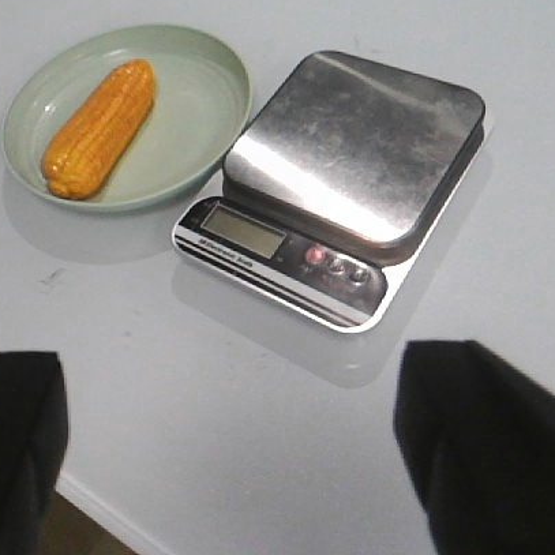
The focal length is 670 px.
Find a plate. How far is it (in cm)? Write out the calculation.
Position in the image: (199, 112)
Endpoints: (6, 159), (249, 78)
Span in pixels = sqrt((249 - 6)^2 + (159 - 78)^2) = 256 px
Real span: about 19.4 cm
Distance from the camera = focal length * real span / span in pixels = 670 * 19.4 / 256 = 50.8 cm
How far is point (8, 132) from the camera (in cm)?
52.4
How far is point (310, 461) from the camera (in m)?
0.36
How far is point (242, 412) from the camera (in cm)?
37.9
